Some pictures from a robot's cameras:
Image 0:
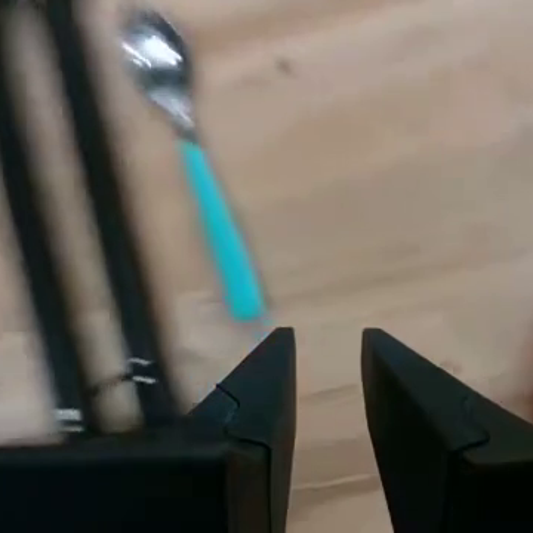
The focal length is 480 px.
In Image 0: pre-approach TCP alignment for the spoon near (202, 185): Left: 7 centimetres, then up: 0 centimetres
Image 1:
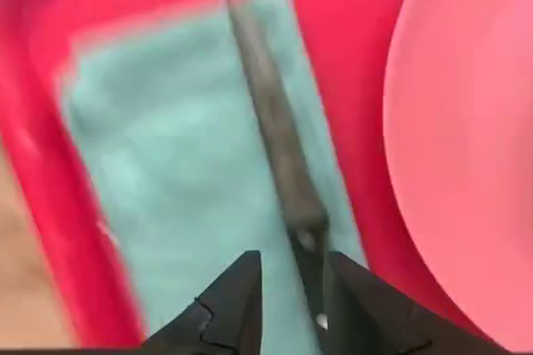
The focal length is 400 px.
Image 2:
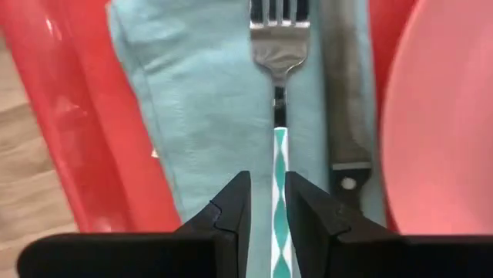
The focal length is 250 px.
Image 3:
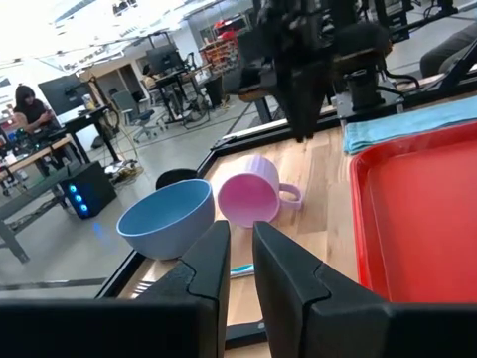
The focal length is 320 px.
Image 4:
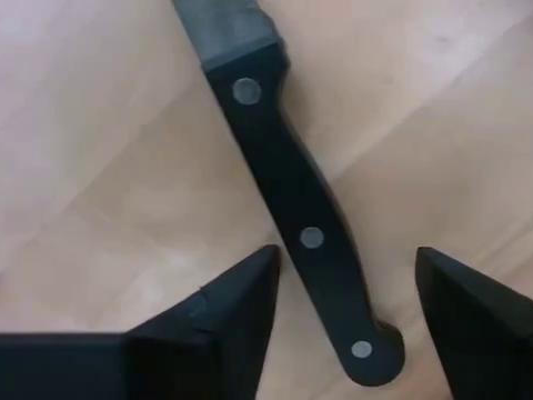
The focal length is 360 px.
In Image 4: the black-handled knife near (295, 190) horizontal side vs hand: Left
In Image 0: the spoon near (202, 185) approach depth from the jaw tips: 20 centimetres
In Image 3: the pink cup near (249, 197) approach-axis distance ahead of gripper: 32 centimetres
